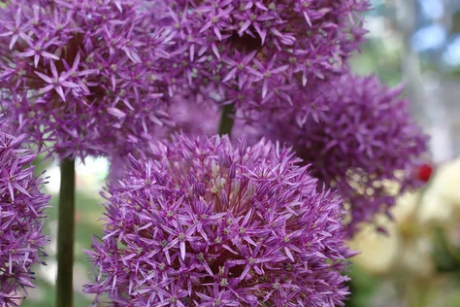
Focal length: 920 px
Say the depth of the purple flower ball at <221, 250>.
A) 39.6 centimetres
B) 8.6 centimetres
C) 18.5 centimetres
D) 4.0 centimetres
A) 39.6 centimetres
